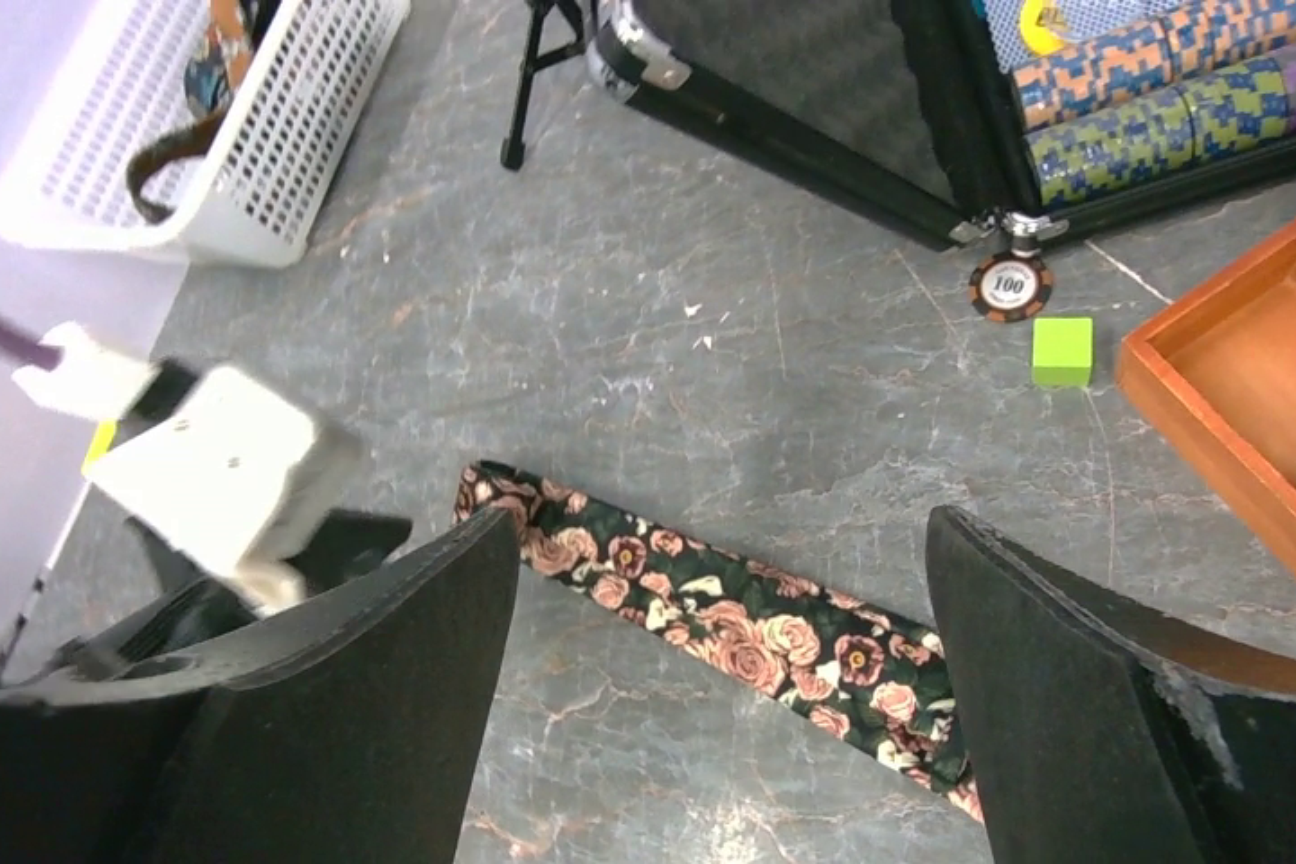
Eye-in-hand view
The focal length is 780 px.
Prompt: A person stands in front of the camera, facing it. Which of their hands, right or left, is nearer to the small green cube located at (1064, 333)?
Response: left

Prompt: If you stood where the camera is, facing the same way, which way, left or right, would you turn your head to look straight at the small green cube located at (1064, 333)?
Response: right

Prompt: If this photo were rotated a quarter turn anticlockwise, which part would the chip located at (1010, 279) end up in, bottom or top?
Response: top

